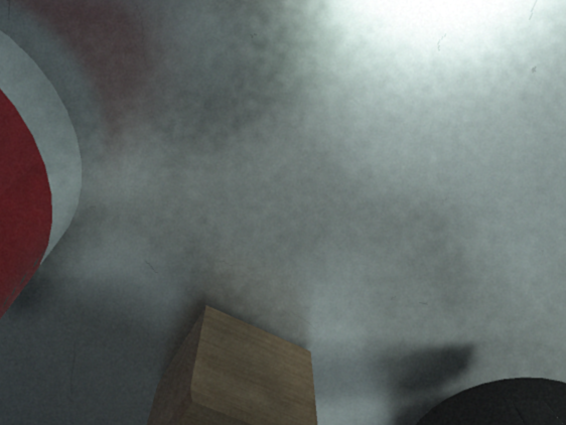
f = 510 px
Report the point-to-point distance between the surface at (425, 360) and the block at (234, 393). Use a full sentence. The surface at (425, 360) and the block at (234, 393) are 50 millimeters apart.
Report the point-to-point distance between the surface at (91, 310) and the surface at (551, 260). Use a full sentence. The surface at (91, 310) and the surface at (551, 260) are 100 millimeters apart.
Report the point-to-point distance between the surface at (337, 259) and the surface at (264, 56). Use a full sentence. The surface at (337, 259) and the surface at (264, 56) are 44 millimeters apart.
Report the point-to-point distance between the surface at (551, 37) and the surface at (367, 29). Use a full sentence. The surface at (551, 37) and the surface at (367, 29) are 32 millimeters apart.
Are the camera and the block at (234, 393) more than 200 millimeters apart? No.
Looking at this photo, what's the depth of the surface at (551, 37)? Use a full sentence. The depth at the surface at (551, 37) is 89 millimeters.
